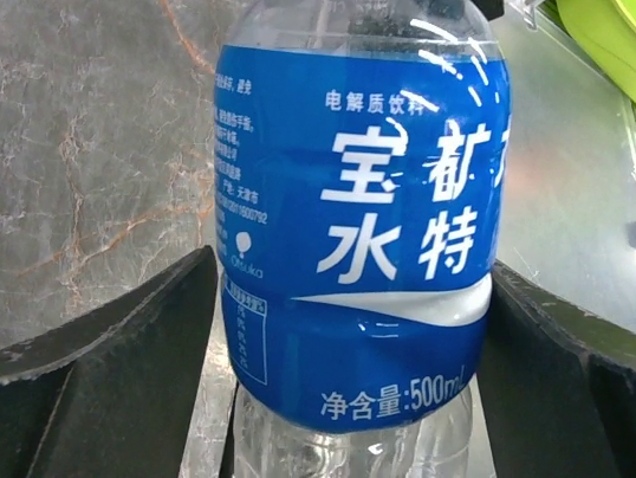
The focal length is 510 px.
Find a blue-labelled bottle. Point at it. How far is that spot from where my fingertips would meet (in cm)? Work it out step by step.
Where the fingertips would meet: pixel (338, 259), depth ≈ 14.9 cm
Blue-labelled bottle: pixel (363, 94), depth ≈ 7.8 cm
Ahead = object depth − fingertip depth = 7.8 − 14.9 = -7.1 cm
Right of the fingertips ≈ 0.5 cm
Down from the fingertips ≈ -3.4 cm
Straight-line distance = √(ahead² + right² + down²) = √((-7.1)² + 0.5² + (-3.4)²) = 7.9 cm
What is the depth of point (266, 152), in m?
0.08
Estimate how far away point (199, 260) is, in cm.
13.3
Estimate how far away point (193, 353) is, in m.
0.13
